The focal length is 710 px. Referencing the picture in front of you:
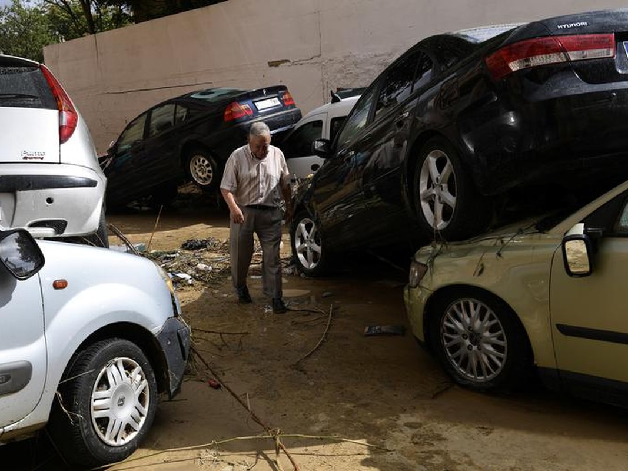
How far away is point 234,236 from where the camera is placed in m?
6.78

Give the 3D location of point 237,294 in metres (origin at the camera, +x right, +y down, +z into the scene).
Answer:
(-0.78, 0.60, 7.15)

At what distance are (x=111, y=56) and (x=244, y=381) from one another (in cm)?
1534

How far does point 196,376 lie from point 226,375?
0.21m

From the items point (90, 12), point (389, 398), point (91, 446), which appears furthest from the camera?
point (90, 12)

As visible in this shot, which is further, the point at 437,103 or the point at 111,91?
the point at 111,91

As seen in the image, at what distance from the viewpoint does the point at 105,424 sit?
3.40m

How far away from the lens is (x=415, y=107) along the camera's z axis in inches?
195

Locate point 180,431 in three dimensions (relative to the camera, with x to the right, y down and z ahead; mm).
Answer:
(-766, 1122, 4037)

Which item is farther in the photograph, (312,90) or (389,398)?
(312,90)

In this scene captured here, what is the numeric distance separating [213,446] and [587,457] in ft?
6.29

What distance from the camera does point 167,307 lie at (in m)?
3.90

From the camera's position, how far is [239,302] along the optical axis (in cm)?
705

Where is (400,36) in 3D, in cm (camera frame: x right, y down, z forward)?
(151, -349, 1237)

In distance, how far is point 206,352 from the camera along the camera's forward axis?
556cm

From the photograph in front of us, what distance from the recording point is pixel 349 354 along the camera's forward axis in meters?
5.38

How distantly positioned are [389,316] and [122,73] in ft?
45.9

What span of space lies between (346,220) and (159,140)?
5.96 metres

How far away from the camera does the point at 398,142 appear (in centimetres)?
522

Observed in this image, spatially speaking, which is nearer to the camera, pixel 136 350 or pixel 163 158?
pixel 136 350

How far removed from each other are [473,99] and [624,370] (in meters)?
1.75

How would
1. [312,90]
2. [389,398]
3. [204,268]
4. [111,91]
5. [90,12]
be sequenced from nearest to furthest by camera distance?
1. [389,398]
2. [204,268]
3. [312,90]
4. [111,91]
5. [90,12]

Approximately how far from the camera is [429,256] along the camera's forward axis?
15.6 ft
